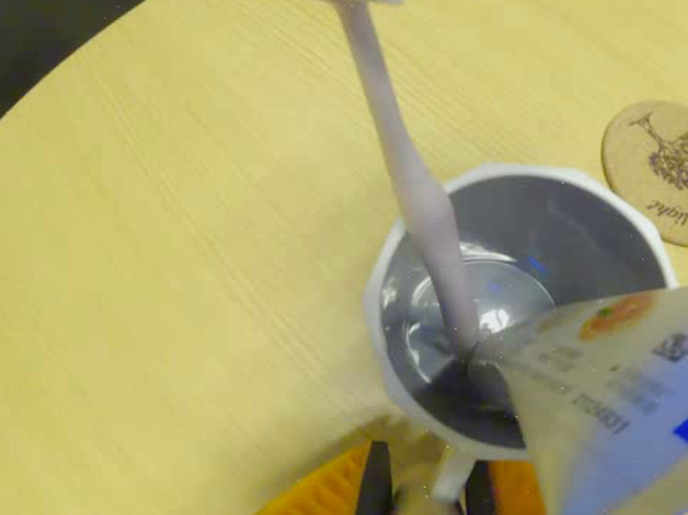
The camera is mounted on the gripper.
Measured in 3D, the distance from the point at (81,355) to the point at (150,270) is 7.5 cm.
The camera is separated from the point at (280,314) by 21.9 cm.
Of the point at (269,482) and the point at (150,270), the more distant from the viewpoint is the point at (150,270).
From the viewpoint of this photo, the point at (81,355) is 23.5 cm away.
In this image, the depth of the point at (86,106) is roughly 28.2 cm.
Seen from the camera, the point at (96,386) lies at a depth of 22.8 cm.
